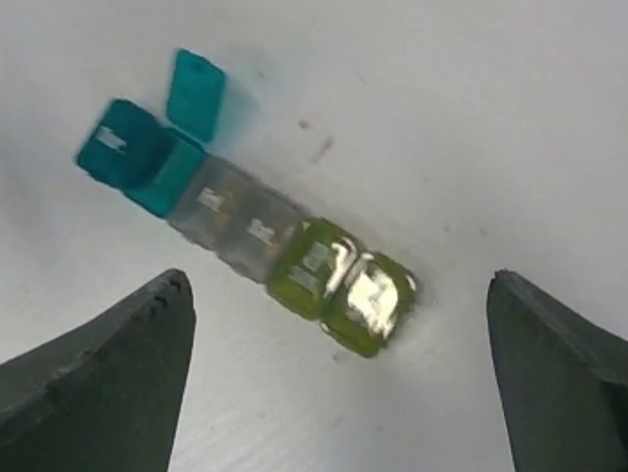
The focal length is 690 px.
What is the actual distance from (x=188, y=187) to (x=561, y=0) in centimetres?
19.9

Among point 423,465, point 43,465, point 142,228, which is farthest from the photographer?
point 142,228

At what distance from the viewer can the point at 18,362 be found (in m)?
0.098

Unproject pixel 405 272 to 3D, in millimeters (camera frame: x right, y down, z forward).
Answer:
(40, 15, 296)

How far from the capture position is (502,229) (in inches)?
12.26

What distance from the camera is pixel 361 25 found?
0.340 m

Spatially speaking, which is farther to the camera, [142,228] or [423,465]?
[142,228]

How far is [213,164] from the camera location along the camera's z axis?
32.1cm

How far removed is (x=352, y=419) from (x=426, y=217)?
98mm

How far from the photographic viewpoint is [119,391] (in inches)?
4.09

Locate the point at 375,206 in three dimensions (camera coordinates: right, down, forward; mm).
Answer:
(29, -14, 325)

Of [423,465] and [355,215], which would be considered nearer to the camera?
[423,465]

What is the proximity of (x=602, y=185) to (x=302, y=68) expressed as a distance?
0.505 ft

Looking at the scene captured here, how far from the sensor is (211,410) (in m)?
0.326

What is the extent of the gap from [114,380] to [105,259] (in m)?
0.258

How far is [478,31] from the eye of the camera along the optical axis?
32.8 cm

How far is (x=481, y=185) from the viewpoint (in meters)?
0.316

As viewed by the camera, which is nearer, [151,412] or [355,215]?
[151,412]

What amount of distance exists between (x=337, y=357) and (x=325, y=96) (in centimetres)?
12.6

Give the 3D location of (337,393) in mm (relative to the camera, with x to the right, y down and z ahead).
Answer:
(11, 71, 315)

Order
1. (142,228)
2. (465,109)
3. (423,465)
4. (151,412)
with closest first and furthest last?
1. (151,412)
2. (423,465)
3. (465,109)
4. (142,228)

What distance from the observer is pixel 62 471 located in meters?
0.085

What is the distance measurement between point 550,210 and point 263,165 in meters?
0.138
